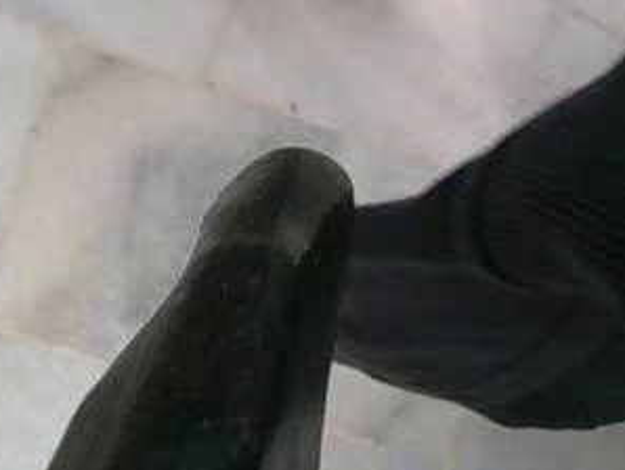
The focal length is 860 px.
From the camera's point of view, how much farther is the spot at (445, 72) than the spot at (250, 280) (centimetres)?
The depth gap between the spot at (250, 280) and the farther spot at (445, 72) is 71.3 cm.
How far away from the viewer does the spot at (382, 15) sit (centimetres)?
From the viewpoint of this photo, the spot at (382, 15) is 79.2 cm away.
Is distance camera to the spot at (166, 131) smaller than 100 cm?
Yep.
For this image, determine the depth of the spot at (319, 101). (Unit: centimetres)
The spot at (319, 101) is at a depth of 78.3 cm.
Give me the range from the camera to the spot at (256, 22). (Unit: centimetres)
Relative to the camera, the spot at (256, 22) sits at a depth of 79.3 cm.
The spot at (542, 215) closer than 20 cm to the lens?
Yep.
What's the length of the vector from the spot at (256, 22) to the spot at (542, 215) (centimetres)?
The straight-line distance between the spot at (256, 22) and the spot at (542, 215) is 73.0 cm.
